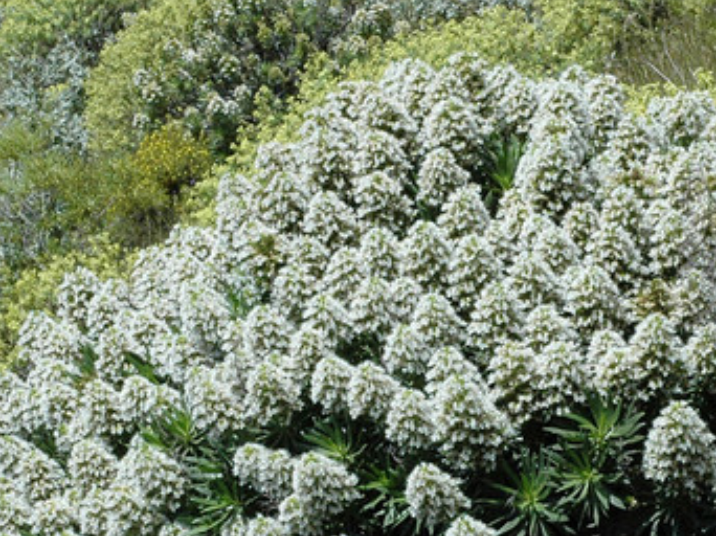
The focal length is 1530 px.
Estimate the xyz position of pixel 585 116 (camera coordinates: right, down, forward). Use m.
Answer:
(0.89, -0.59, 5.98)

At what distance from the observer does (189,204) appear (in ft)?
32.3

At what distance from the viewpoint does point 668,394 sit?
508cm

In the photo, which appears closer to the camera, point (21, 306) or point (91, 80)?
point (21, 306)

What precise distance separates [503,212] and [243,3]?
21.0 ft

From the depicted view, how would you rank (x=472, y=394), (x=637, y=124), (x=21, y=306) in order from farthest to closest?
1. (x=21, y=306)
2. (x=637, y=124)
3. (x=472, y=394)

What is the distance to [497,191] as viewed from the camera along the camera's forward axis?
245 inches

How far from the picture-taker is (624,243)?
5.38m

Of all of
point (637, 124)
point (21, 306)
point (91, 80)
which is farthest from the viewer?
point (91, 80)

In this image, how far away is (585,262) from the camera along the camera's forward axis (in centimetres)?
543

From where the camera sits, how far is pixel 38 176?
1038 centimetres

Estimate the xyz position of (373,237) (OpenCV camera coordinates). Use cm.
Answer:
(6, -11, 559)

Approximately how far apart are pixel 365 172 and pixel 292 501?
1553 mm

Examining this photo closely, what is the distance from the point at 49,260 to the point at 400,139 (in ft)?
14.0

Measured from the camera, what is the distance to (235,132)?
447 inches

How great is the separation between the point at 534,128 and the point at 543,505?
5.39ft

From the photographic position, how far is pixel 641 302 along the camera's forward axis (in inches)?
208

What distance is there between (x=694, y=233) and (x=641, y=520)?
1029 millimetres

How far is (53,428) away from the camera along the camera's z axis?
20.2ft

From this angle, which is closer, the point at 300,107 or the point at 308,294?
the point at 308,294

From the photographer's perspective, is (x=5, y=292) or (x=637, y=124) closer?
(x=637, y=124)

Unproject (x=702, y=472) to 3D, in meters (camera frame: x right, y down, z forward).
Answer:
(1.11, 0.66, 4.86)

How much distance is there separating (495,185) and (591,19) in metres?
4.07
